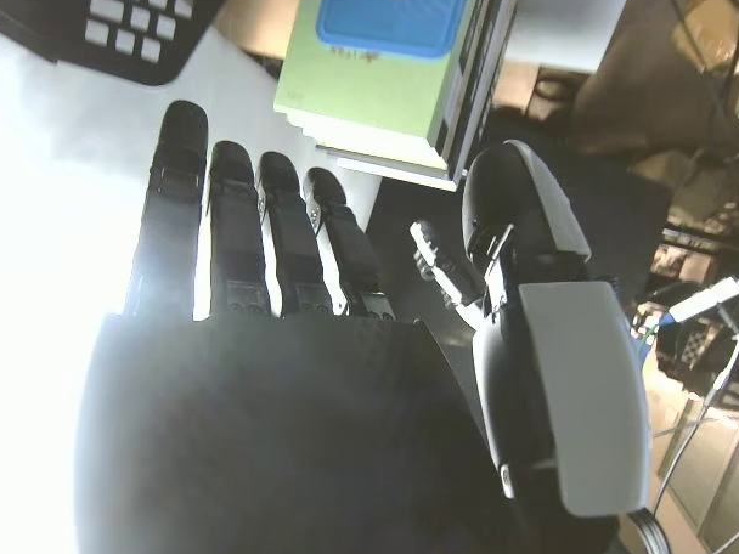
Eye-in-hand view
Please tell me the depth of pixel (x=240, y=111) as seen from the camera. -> 43.0 centimetres
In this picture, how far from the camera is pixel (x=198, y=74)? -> 37.5 centimetres
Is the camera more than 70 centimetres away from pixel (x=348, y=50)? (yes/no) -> No
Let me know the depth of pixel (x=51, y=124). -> 27.1 centimetres
